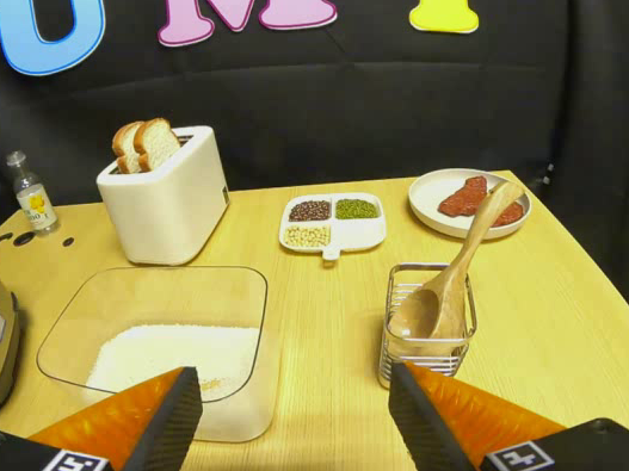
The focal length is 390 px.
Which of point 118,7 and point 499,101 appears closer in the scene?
point 118,7

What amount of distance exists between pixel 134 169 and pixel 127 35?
376mm

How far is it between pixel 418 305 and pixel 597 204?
735 mm

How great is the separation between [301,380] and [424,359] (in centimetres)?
12.4

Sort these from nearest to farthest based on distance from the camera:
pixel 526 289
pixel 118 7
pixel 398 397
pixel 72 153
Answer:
pixel 398 397, pixel 526 289, pixel 118 7, pixel 72 153

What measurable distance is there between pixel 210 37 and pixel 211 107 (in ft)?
0.53

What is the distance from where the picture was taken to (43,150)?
68.9 cm

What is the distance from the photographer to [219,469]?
10.38 inches

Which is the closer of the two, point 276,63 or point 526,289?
point 526,289

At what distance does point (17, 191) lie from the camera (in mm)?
561

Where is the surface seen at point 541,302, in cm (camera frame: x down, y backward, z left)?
(9.6, -39.8, -27.4)

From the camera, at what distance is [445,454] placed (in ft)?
0.27

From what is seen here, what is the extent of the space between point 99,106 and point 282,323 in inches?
24.63

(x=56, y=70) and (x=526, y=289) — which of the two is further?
(x=56, y=70)

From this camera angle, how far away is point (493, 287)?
0.43m

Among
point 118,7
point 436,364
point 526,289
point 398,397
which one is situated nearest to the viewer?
point 398,397

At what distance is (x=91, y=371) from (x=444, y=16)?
894 mm

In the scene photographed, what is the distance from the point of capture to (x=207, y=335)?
39.9 cm

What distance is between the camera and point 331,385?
0.34m

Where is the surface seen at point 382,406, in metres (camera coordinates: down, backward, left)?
(0.179, -0.317, -0.064)

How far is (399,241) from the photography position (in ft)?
1.77

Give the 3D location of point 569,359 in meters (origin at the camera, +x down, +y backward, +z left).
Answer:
(0.154, -0.318, -0.271)

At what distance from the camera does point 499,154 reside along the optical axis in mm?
831
